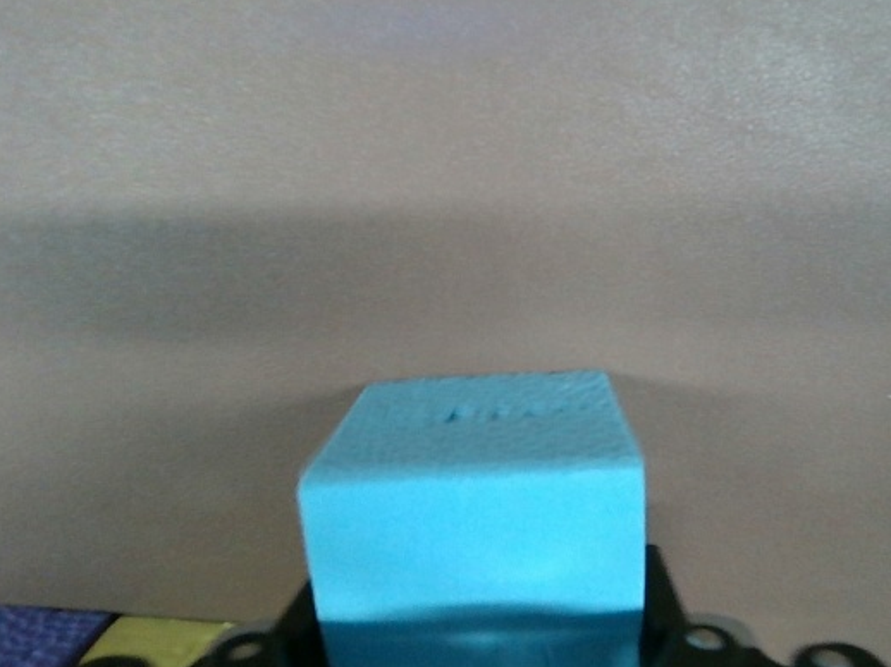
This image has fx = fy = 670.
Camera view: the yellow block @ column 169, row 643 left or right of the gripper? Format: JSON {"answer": "left"}
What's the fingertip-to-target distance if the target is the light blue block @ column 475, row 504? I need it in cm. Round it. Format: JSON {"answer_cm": 6}
